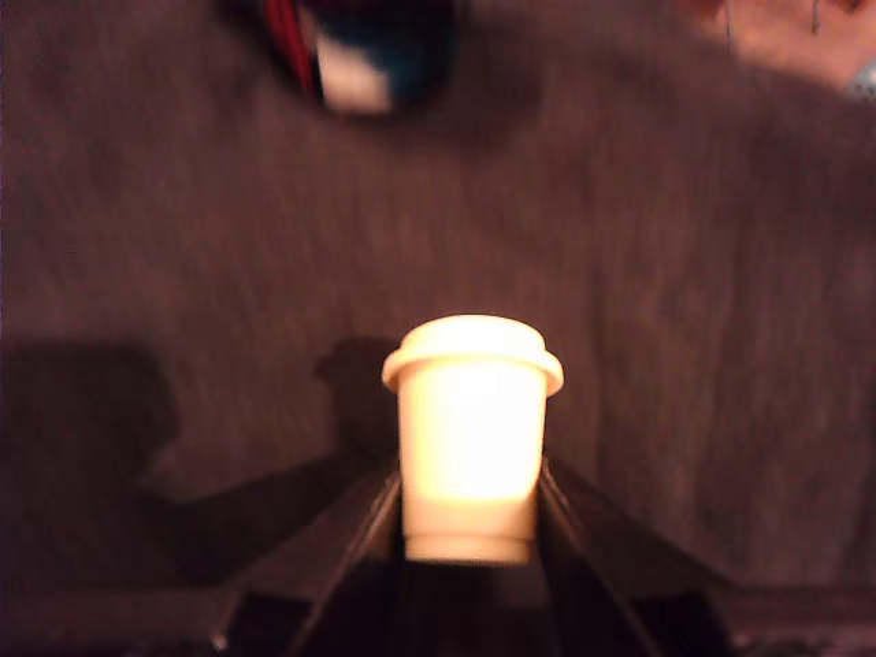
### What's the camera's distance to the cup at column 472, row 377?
The distance from the camera to the cup at column 472, row 377 is 11.5 cm.

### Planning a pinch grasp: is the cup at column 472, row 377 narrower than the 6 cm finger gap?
yes

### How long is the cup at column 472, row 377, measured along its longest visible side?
At full length, the cup at column 472, row 377 measures close to 4.5 cm.

